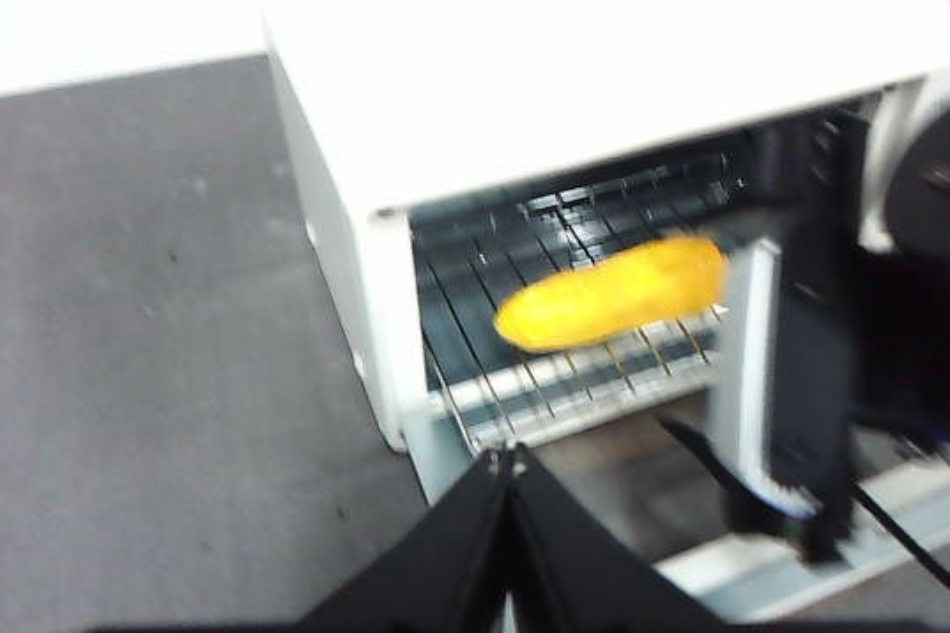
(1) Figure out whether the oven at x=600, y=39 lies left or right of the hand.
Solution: Easy: right.
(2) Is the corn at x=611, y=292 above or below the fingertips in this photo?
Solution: The corn at x=611, y=292 appears above the fingertips in the photo.
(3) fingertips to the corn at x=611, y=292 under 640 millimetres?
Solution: Yes.
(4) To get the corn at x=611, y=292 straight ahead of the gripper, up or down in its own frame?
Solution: Go down.
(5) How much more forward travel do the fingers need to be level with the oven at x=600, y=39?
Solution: Looks like 319 millimetres.
